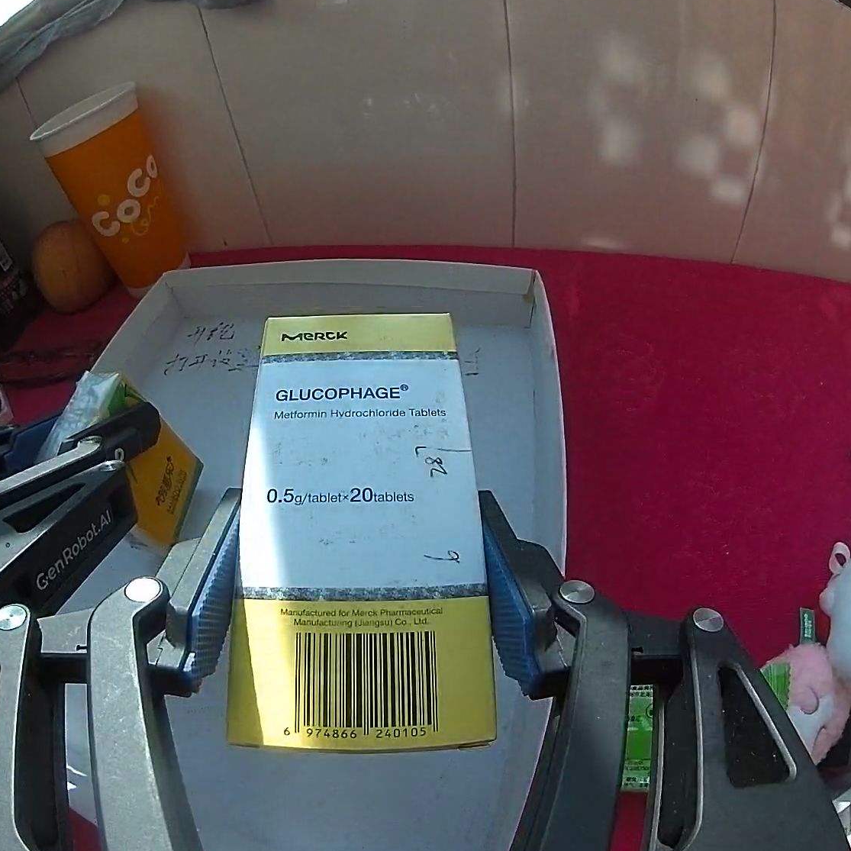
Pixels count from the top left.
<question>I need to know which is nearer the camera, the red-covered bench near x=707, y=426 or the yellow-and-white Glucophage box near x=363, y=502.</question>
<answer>yellow-and-white Glucophage box</answer>
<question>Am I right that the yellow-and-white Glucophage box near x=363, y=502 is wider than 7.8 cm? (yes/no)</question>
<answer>No.</answer>
